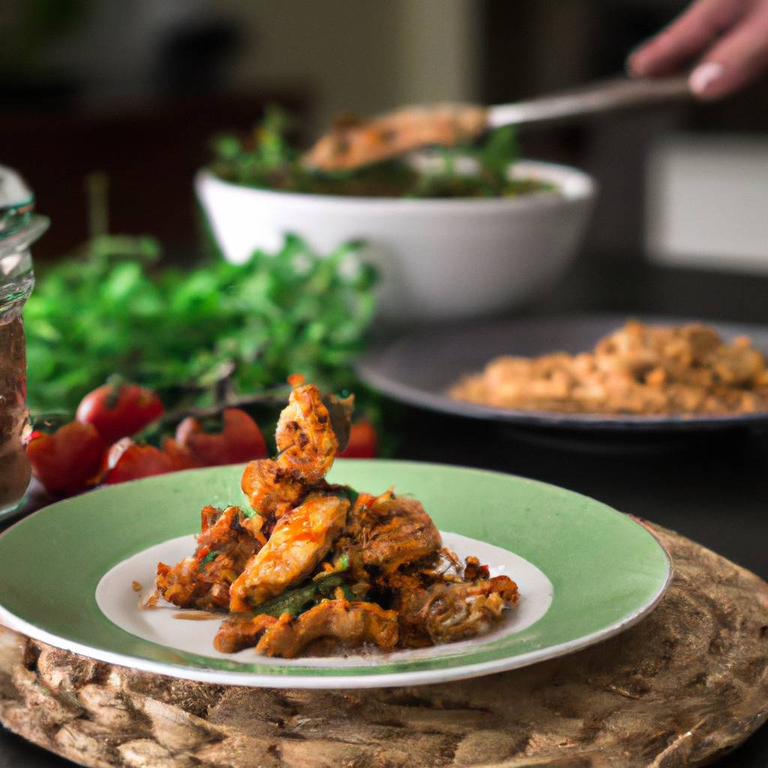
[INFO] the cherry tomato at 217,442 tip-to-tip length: 4.3cm.
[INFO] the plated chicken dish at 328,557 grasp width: 11.5cm.
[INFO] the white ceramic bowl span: 20.5cm.
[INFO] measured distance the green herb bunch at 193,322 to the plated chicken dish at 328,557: 32.3cm.
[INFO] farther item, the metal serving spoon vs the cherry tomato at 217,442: The metal serving spoon.
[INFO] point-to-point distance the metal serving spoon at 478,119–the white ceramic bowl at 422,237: 11.9cm.
